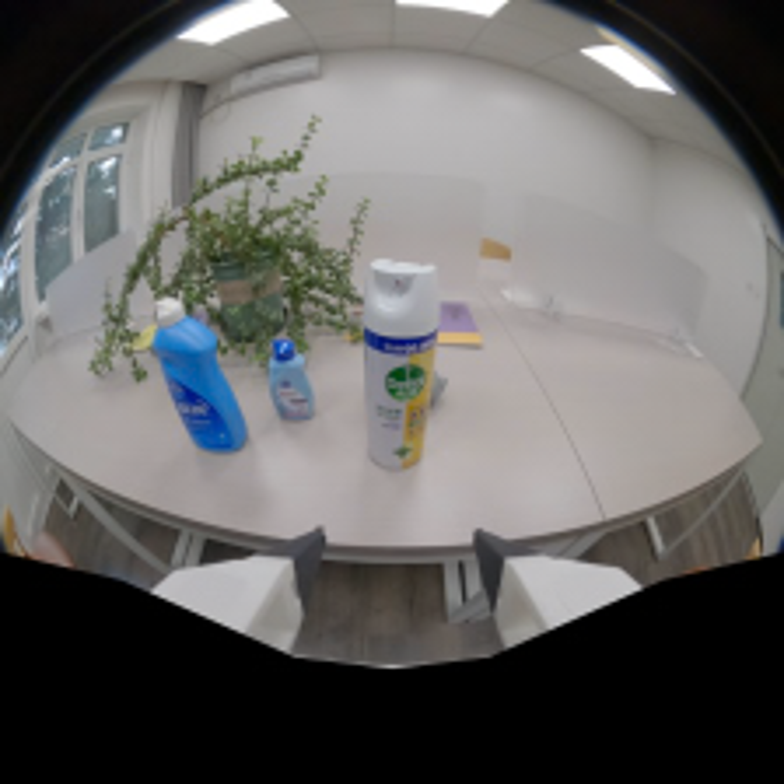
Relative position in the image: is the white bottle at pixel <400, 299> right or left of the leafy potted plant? right
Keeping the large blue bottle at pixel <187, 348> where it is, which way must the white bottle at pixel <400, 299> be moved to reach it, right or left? left
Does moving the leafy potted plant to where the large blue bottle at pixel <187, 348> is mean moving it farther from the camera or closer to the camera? closer
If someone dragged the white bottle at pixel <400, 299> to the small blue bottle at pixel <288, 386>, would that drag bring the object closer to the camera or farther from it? farther
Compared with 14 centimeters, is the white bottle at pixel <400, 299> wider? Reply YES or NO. NO
